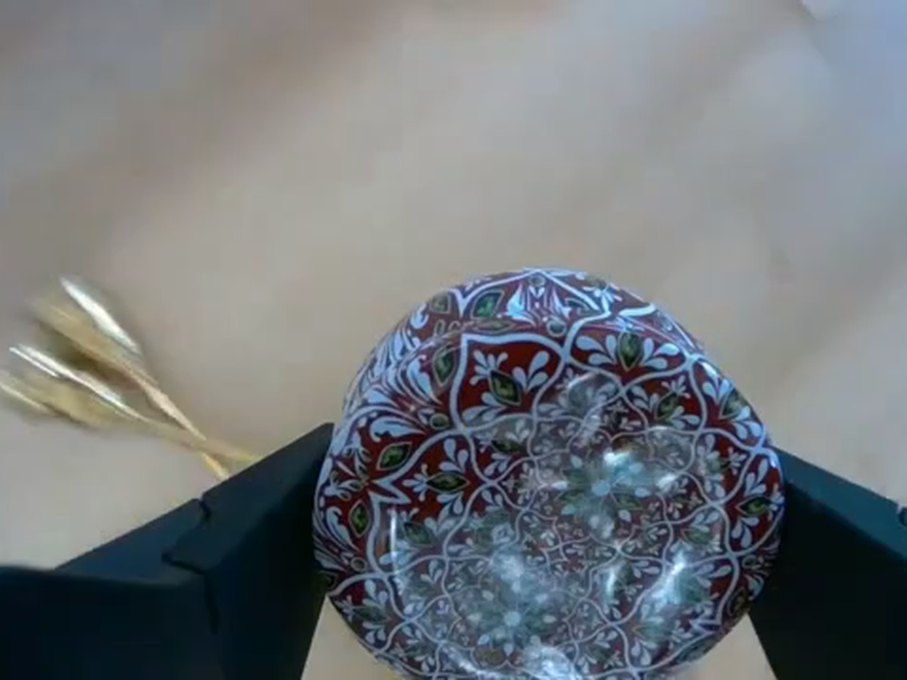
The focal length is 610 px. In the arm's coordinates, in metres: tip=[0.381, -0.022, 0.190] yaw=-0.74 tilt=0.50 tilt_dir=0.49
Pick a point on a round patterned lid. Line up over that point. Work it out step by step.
Round patterned lid: pixel (548, 463)
Going straight down, the gripper lands at: (525, 452)
Offset right in the image: about -0.006 m, ignoring height (the point only appears right of the landing spot because of the viewpoint)
Offset up in the image: about 0.000 m
Image right, in the arm's axes = (cos(yaw), sin(yaw)) = (cos(-0.74), sin(-0.74)) = (0.738, -0.674)
Image up, in the arm's axes = (-sin(yaw), cos(yaw)) = (0.674, 0.738)
Move = offset right * image right + offset up * image up = -0.006 * (0.738, -0.674) + 0.000 * (0.674, 0.738) = (-0.004, 0.004) m
Target = tip + move = (0.381, -0.022) + (-0.004, 0.004) = (0.377, -0.018) m
Length of the move = sqrt((-0.004)^2 + 0.004^2) = 0.006 m
Lined up before the move (within 0.02 m)? 0.006 < 0.02, so yes
